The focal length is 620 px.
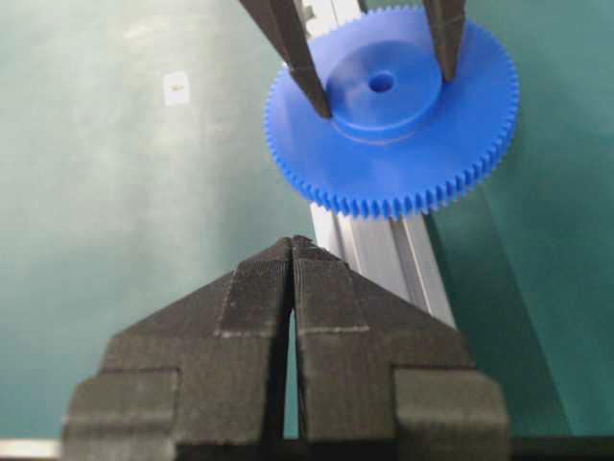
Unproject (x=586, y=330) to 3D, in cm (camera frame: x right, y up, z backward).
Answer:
(14.3, -4.6, -31.5)

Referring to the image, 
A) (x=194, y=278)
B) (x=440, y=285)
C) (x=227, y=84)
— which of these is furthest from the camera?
(x=227, y=84)

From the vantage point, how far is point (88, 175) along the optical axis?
1.370 ft

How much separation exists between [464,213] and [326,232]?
0.275 ft

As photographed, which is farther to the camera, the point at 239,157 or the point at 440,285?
the point at 239,157

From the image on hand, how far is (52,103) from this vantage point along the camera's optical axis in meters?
0.459

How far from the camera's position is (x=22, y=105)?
0.463m

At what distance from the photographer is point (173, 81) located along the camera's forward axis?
1.484 ft

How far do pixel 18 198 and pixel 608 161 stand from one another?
0.373 m

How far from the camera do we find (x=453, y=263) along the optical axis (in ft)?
1.130

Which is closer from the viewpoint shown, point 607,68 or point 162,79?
point 607,68

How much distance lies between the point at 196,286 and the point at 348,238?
0.307 feet

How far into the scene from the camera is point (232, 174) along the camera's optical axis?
39.9 centimetres

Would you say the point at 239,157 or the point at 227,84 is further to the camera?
the point at 227,84

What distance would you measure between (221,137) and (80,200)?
3.96 inches

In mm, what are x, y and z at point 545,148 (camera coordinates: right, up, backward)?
(146, 55, -375)

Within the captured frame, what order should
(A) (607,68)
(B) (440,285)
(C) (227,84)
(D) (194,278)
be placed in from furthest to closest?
(C) (227,84) → (A) (607,68) → (D) (194,278) → (B) (440,285)

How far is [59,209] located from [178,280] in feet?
0.343

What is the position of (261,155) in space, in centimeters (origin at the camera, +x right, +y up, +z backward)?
(-2.7, 5.5, -40.4)

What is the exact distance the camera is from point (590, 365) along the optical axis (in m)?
0.306

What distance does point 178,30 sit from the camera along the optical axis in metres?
0.481

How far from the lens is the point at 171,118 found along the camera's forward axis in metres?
0.433

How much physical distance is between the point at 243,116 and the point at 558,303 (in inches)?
9.13
